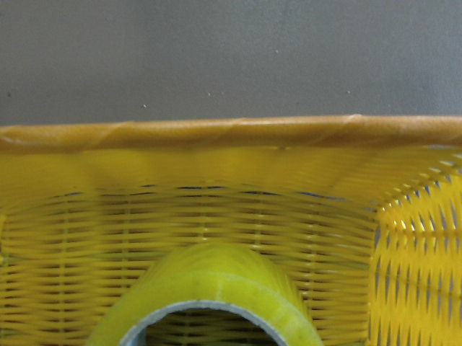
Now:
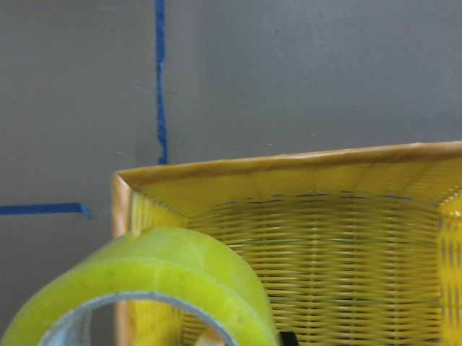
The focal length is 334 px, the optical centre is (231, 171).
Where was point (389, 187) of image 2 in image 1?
[310, 181]
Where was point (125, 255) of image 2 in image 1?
moved
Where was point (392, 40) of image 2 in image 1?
out of view
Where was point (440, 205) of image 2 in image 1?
[380, 210]
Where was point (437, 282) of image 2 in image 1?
[364, 319]
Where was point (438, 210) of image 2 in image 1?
[377, 217]
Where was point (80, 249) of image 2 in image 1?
out of view
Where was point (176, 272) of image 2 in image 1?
moved
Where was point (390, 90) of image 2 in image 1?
[326, 36]
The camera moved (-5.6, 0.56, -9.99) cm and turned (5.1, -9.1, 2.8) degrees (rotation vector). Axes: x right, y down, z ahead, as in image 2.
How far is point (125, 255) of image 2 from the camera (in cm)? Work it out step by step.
Match in image 1: it moved, so can't triangulate
Estimated depth ~ 11.8 cm
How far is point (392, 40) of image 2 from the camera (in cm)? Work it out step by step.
Match in image 1: out of view, so can't triangulate
Estimated depth ~ 29.5 cm
